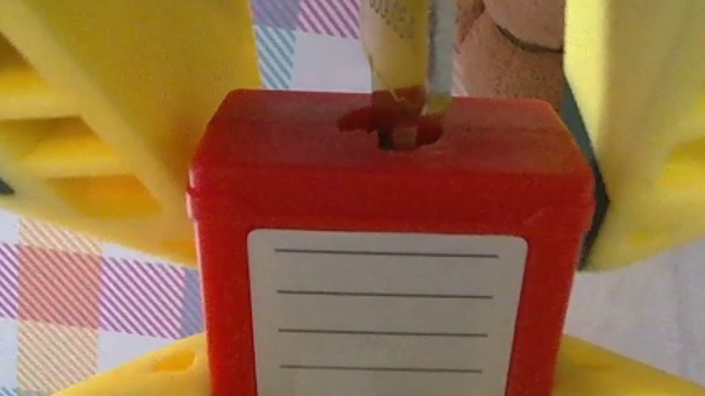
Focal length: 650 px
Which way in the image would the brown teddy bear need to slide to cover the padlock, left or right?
left
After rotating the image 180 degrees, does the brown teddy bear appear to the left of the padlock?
yes
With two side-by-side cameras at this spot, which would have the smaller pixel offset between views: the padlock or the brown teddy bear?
the brown teddy bear
